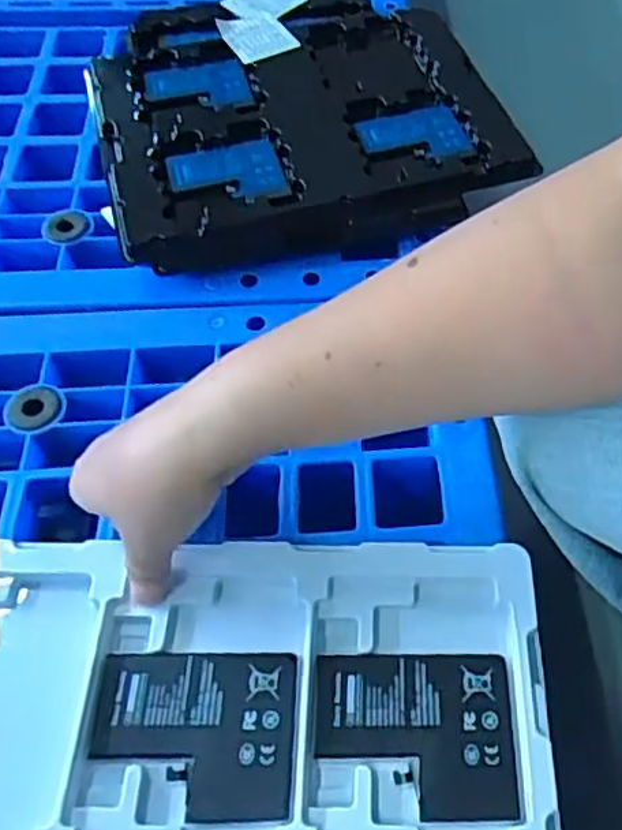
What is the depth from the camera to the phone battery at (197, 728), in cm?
34.8
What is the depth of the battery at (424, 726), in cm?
35.3
